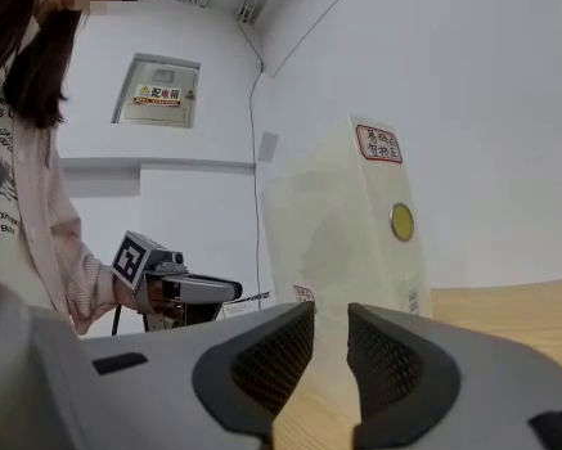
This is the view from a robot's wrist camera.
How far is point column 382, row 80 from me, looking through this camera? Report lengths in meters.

0.497 m.

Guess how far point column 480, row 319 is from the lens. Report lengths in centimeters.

27.4 cm.

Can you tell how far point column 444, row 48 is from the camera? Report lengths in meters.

0.294 m.

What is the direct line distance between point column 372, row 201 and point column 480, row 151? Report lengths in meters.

0.501 m.

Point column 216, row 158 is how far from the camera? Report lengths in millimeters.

1030 mm.

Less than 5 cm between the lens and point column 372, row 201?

No.

